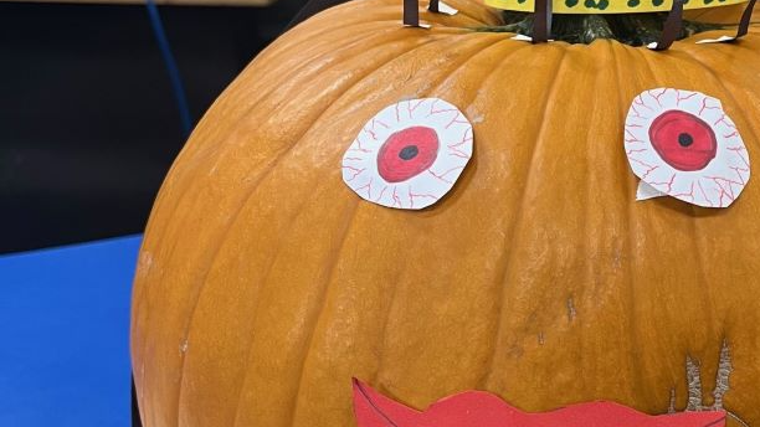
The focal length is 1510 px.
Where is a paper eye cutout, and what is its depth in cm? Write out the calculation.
Location: (410, 154)
Edges: (348, 185), (468, 122)
Apparent size = sqrt((468 - 348)^2 + (185 - 122)^2) = 136 px
Actual size: about 5.2 cm
Depth = focal length * actual size / apparent size = 1510 * 5.2 / 136 = 57.7 cm
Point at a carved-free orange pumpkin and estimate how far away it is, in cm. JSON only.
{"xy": [554, 317], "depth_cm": 55.5}
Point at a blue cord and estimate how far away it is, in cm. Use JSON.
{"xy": [164, 47], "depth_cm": 151.5}
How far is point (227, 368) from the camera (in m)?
0.593
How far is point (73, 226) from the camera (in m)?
1.675
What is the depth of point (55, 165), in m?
1.654
